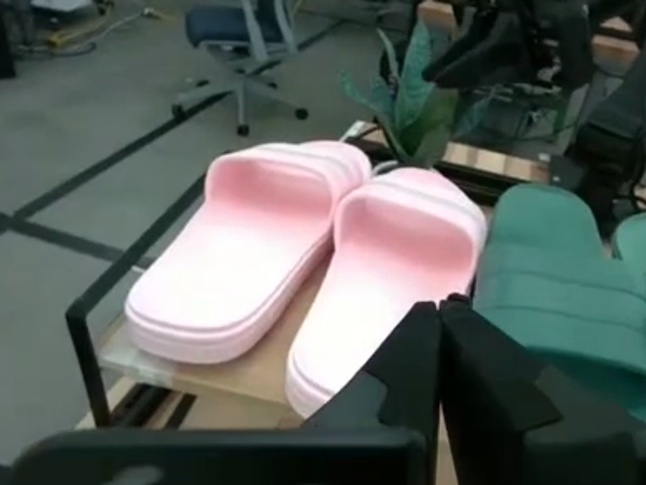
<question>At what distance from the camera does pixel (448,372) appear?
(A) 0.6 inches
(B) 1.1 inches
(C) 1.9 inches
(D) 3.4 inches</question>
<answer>(D) 3.4 inches</answer>
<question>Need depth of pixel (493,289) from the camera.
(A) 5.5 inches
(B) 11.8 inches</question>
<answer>(B) 11.8 inches</answer>
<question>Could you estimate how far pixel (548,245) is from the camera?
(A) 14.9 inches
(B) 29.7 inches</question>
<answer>(A) 14.9 inches</answer>
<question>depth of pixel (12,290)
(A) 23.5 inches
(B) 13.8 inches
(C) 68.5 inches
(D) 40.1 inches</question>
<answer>(C) 68.5 inches</answer>
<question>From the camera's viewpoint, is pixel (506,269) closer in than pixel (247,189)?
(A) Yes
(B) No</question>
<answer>(A) Yes</answer>
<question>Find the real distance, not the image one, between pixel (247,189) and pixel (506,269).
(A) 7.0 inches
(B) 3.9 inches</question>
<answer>(A) 7.0 inches</answer>
